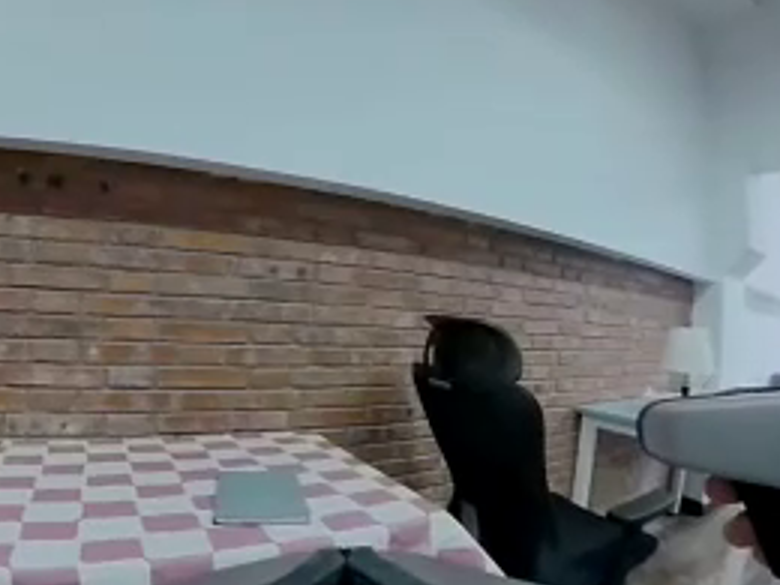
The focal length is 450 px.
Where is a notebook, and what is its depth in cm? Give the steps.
Pixel: (268, 493)
Endpoints: (214, 496), (304, 496)
Apparent span = 304 − 214 = 90 px
Real span ≈ 15.7 cm
Distance = focal length × real span / apparent span = 450 × 15.7 / 90 = 78.5 cm
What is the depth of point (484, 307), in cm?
156.3
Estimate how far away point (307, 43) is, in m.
1.090
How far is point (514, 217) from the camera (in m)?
1.444
